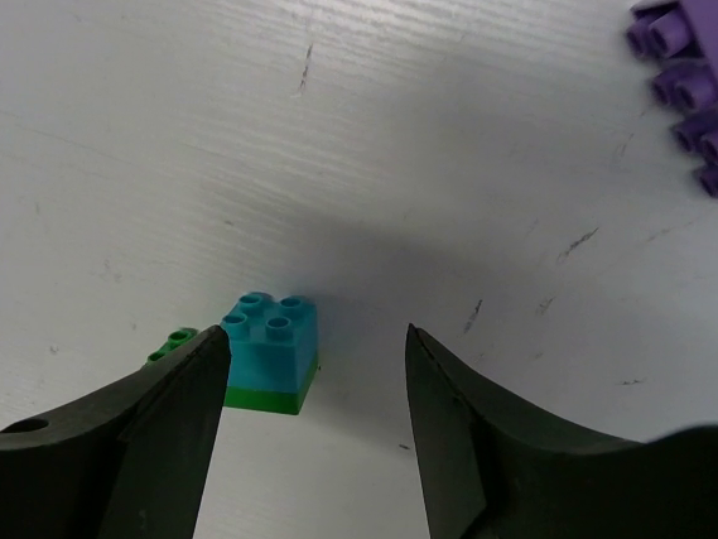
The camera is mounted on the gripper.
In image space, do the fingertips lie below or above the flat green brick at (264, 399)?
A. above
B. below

A.

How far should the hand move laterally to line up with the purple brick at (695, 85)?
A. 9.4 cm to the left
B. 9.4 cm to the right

B.

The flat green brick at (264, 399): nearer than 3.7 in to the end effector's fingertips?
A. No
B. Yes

B.

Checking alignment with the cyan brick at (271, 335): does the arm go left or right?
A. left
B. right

A.

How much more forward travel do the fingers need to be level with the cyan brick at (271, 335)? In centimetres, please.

1.1 cm

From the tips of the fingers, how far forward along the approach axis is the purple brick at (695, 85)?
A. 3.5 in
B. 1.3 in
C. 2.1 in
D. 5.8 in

B.

